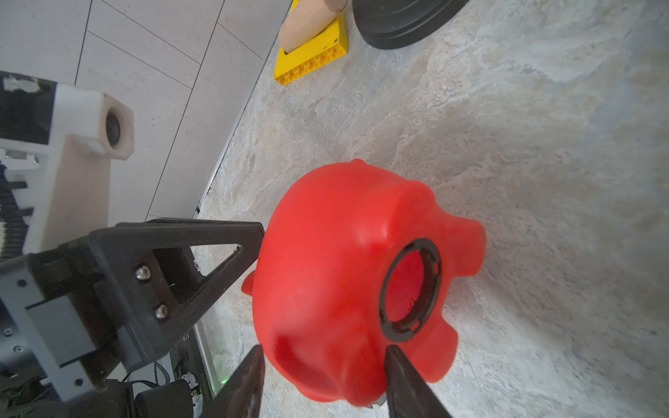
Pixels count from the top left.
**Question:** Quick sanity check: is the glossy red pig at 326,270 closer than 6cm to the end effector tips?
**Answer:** yes

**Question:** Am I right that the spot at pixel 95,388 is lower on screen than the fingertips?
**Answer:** yes

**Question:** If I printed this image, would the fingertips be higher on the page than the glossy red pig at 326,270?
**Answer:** no

